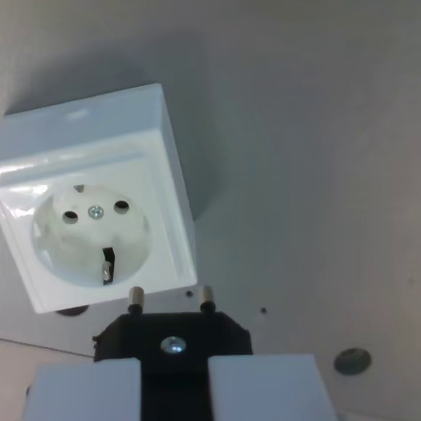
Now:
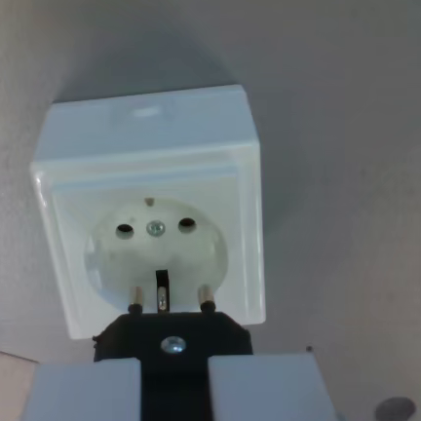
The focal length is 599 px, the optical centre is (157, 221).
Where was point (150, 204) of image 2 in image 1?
[80, 190]
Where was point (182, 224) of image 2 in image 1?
[118, 206]
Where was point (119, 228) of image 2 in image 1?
[66, 215]
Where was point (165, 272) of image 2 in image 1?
[110, 249]
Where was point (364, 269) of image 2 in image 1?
[298, 233]
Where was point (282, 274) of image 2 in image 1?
[226, 245]
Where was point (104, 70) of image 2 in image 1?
[43, 84]
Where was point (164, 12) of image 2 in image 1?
[84, 29]
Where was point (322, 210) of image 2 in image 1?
[251, 185]
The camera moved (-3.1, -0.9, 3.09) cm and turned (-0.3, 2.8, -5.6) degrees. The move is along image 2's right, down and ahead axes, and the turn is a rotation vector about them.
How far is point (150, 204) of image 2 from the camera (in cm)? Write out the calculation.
Match in image 1: (80, 190)
Lens distortion: small
Without the rotation = (80, 190) rotated by (0.3, -2.8, 5.6) degrees = (54, 178)
Parallax in x = 54 - 150 = -96 px
Pixels from centre = 54 - 157 = -103 px
Depth = (focal length * move right - pixels from centre * move ahead) / parallax = (599 * (-3.1) - (-103) * 3.09) / (-96) = (-1856.9 - (-318.27)) / (-96) = -1538.63 / (-96) = 16.0 cm
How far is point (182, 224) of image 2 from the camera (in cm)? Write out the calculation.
Match in image 1: (118, 206)
Lens distortion: small
Without the rotation = (118, 206) rotated by (0.3, -2.8, 5.6) degrees = (90, 198)
Parallax in x = 90 - 182 = -92 px
Pixels from centre = 90 - 157 = -67 px
Depth = (focal length * move right - pixels from centre * move ahead) / parallax = (599 * (-3.1) - (-67) * 3.09) / (-92) = (-1856.9 - (-207.03)) / (-92) = -1649.87 / (-92) = 17.9 cm
